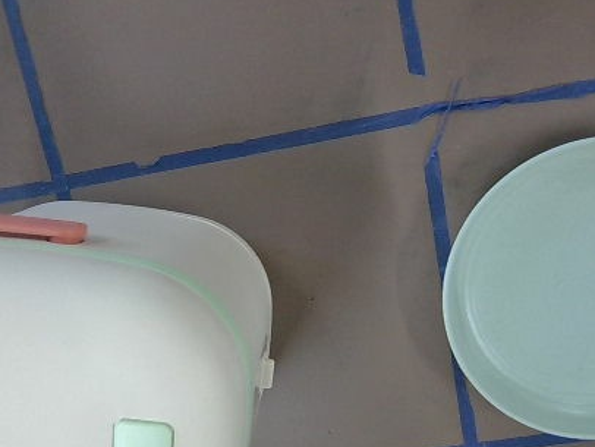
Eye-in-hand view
Point x=120, y=418 to point x=35, y=292, how far (meters)?
0.063 meters
How far away does point x=35, y=292 sit from the point where this was shot (meters)?
Estimated at 0.283 meters.
How far does point x=364, y=276 lie from the point of view of this shot (meters)?
Looks like 0.453 meters.
Can you estimate how far point x=336, y=76 is from point x=364, y=276 (meters)?
That's roughly 0.130 meters.
Can you tell how far point x=570, y=189 is from the camera (meters)?
Somewhere near 0.418 meters.
Depth estimate for point x=578, y=106, please. I need it in meters.
Maybe 0.419 meters.
Tell me the distance between the camera and point x=120, y=418. I need it in meters.
0.284 meters, roughly.
